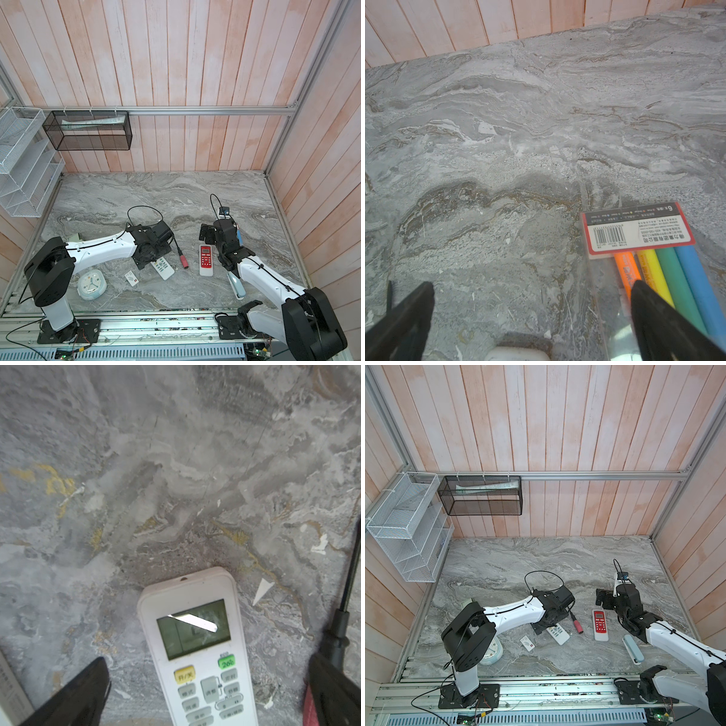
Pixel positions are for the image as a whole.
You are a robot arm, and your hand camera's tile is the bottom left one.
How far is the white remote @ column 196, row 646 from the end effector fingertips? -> Close to 1.0 inches.
